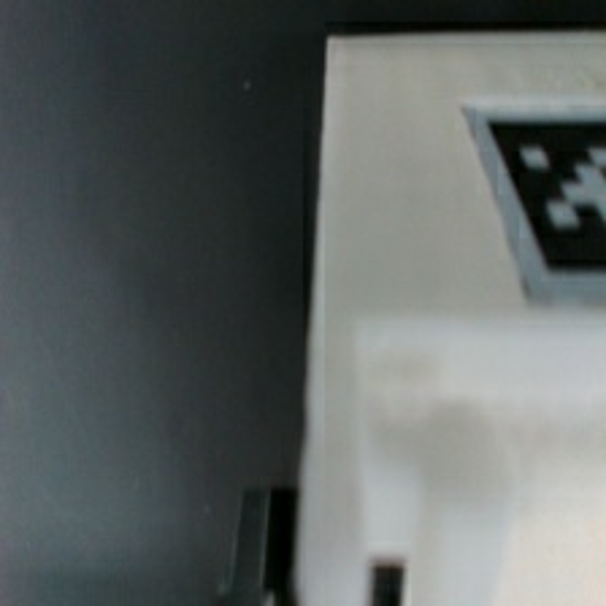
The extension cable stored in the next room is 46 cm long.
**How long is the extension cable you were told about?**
46 cm

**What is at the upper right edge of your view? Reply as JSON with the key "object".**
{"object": "black-and-white square marker with a grey border"}

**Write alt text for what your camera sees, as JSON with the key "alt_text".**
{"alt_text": "Blurry close-up of a pale object with a black-and-white patterned marker, beside a dark grey surface."}

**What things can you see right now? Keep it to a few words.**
a pale object, a black-and-white square marker, a dark surface

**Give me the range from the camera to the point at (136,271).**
around 9.2 cm

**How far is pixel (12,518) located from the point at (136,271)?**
around 7.0 cm

